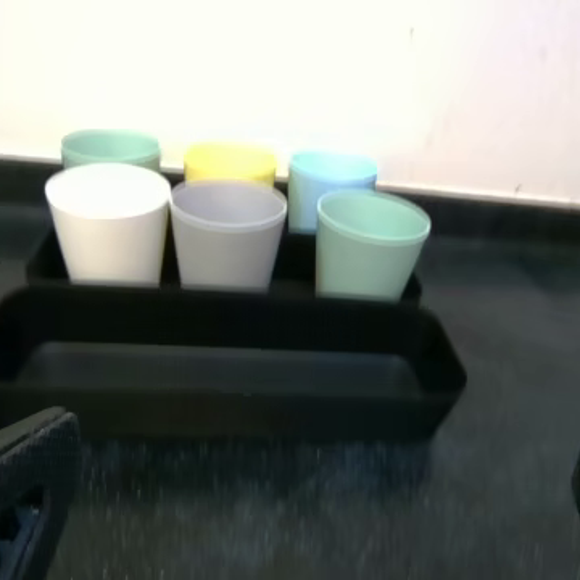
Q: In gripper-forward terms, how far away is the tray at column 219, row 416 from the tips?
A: 13.8 centimetres.
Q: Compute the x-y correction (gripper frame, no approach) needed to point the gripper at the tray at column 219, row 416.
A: Left 5.1 centimetres, then down 10.3 centimetres.
